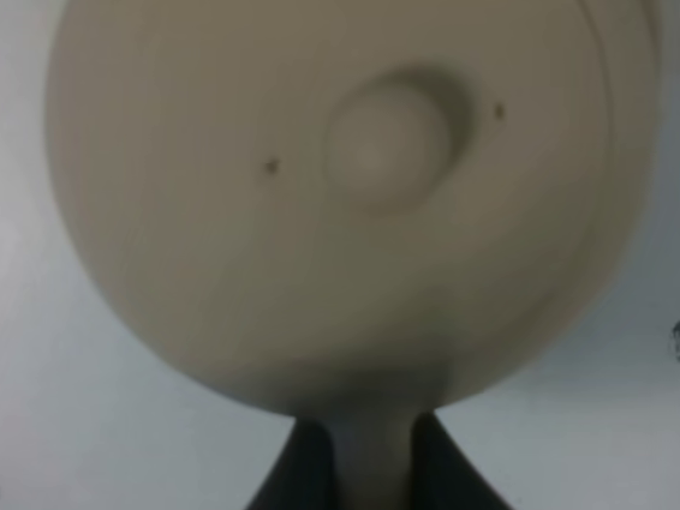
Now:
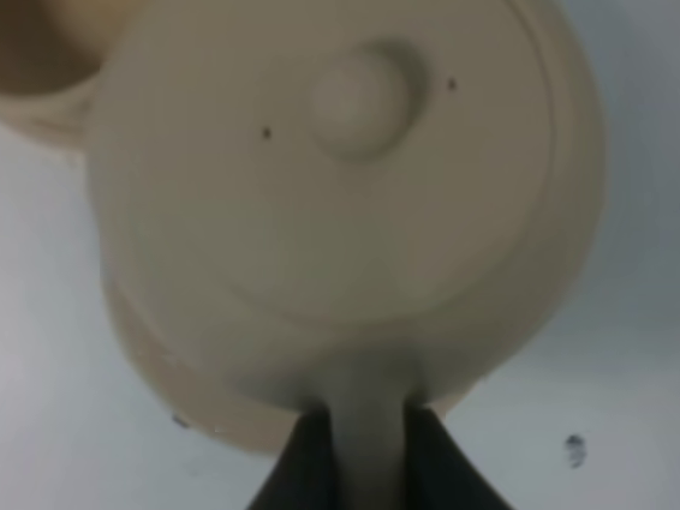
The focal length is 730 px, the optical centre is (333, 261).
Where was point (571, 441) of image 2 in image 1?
[678, 328]
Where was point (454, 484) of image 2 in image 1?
on the gripper
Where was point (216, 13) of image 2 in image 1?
out of view
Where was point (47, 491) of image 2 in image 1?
[11, 370]
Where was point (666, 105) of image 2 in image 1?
out of view
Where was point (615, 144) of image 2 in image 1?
out of view
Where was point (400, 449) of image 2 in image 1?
on the gripper
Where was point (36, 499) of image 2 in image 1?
out of view
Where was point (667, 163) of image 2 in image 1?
out of view
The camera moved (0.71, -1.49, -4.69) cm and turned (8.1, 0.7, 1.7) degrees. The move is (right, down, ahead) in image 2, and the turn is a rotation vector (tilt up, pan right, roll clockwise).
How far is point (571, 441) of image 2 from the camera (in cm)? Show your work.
Match in image 1: (678, 328)
Lens distortion: small
Without the rotation = (678, 328) rotated by (-8.1, -0.7, -1.7) degrees = (678, 423)
Parallax in x = 678 - 571 = 107 px
Pixels from centre = 678 - 333 = 345 px
Depth = (focal length * move right - pixels from centre * move ahead) / parallax = (730 * 0.71 - 345 * (-4.69)) / 107 = (518.3 - (-1618.05)) / 107 = 2136.35 / 107 = 20.0 cm
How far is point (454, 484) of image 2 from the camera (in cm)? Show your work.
Match in image 1: it moves with the camera, so can't triangulate
Estimated depth: about 9.1 cm
